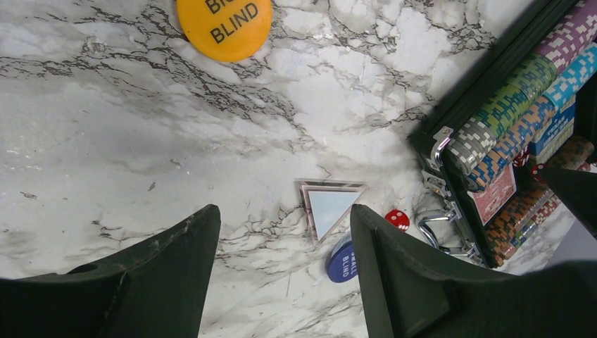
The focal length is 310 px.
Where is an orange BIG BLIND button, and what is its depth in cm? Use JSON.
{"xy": [227, 24], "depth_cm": 15.5}
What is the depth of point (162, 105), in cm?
16.2
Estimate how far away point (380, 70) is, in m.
0.221
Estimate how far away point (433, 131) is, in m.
0.249
